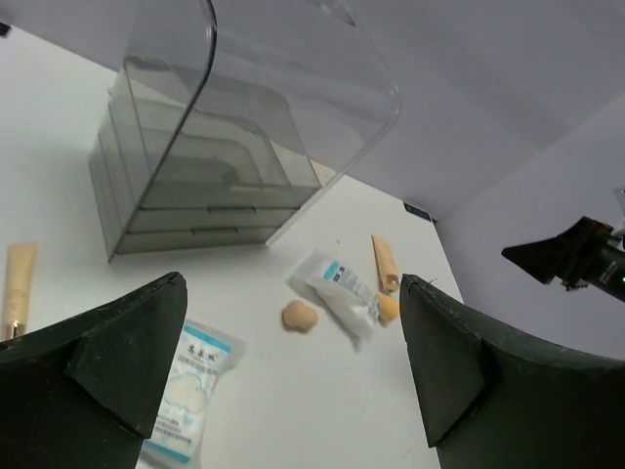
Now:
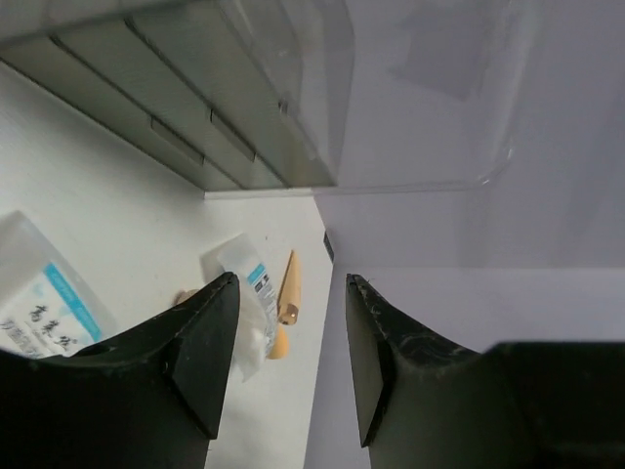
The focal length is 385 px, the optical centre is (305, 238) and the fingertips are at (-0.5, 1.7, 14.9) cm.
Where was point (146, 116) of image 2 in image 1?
[190, 232]
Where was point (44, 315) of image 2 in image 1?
[194, 349]
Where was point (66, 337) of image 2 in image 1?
[211, 355]
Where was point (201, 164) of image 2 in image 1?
[240, 232]
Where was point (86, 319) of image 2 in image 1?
[218, 344]
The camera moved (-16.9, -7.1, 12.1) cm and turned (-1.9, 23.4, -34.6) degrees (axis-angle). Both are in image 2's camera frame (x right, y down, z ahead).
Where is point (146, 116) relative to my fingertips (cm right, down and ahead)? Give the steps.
Same point in image 1: (190, 232)
Lens distortion: small
With the camera's turn undone = (190, 232) rotated by (1.9, -23.4, 34.6) degrees = (29, 83)
Disparity in x = 29 - 146 = -117 px
Pixels from centre = 29 - 305 = -276 px
Depth = (focal length * move right - pixels from centre * move ahead) / disparity = (385 * (-16.9) - (-276) * 12.1) / (-117) = (-6506.5 - (-3339.6)) / (-117) = -3166.9 / (-117) = 27.1 cm
Right of the camera = (x - centre x) * depth / focal length = (146 - 305) * 27.1 / 385 = -11.2 cm
Down from the camera = (y - centre y) * depth / focal length = (116 - 238) * 27.1 / 385 = -8.6 cm
From the fingertips = (right, down, depth) - fingertips = (-11.2, -8.6, 27.1) - (-0.5, 1.7, 14.9) = (-10.7, -10.3, 12.2) cm
Is that point where the fingertips would close? no
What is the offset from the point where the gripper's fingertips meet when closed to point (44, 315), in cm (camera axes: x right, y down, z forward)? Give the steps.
Same point in image 1: (194, 349)
Lens distortion: small
With the camera's turn undone = (194, 349) rotated by (1.9, -23.4, 34.6) degrees = (-58, 205)
Disparity in y = 205 - 315 = -110 px
Pixels from centre = 205 - 238 = -33 px
Depth = (focal length * move down - pixels from centre * move ahead) / disparity = (385 * (-7.1) - (-33) * 12.1) / (-110) = (-2733.5 - (-399.3)) / (-110) = -2334.2 / (-110) = 21.2 cm
Right of the camera ~ -14.6 cm
Down from the camera ~ 4.3 cm
From the fingertips = (right, down, depth) - fingertips = (-14.6, 4.3, 21.2) - (-0.5, 1.7, 14.9) = (-14.1, 2.6, 6.3) cm
Is that point where the fingertips would close? no
